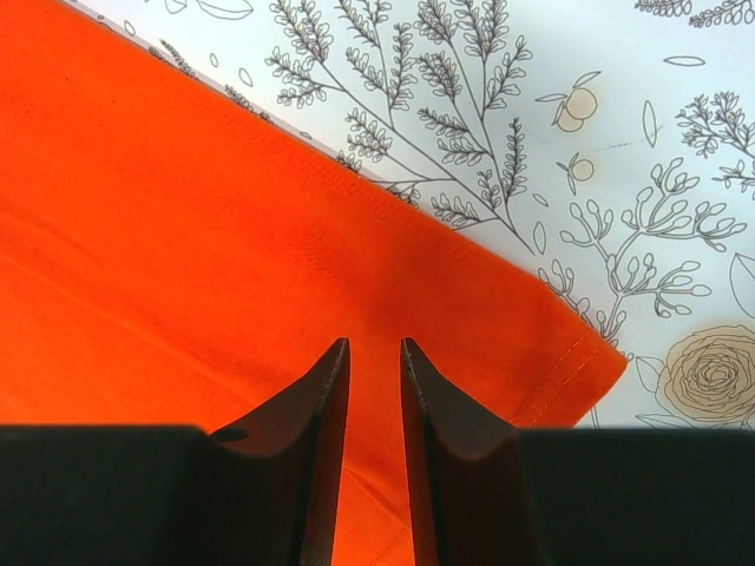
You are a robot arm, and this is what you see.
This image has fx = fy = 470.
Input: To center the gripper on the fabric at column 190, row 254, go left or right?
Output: Left
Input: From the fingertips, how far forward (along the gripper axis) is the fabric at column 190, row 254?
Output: 5.0 cm
